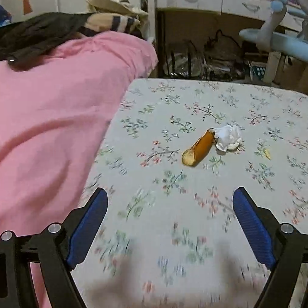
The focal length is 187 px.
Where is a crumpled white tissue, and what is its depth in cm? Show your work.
Location: (228, 138)
Edge pixels: (225, 125), (230, 151)
Apparent size = √((230 - 225)² + (151 - 125)²) = 26 px
Physical size ≈ 3.8 cm
Depth = focal length × physical size / apparent size = 187 × 3.8 / 26 = 27.3 cm
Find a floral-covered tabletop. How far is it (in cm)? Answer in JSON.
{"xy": [276, 113], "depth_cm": 34.8}
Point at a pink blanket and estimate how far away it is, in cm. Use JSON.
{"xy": [13, 138], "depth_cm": 17.9}
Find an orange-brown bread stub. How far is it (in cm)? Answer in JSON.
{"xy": [198, 148], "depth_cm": 25.1}
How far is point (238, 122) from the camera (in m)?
0.321
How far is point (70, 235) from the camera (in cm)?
6.6
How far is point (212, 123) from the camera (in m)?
0.316
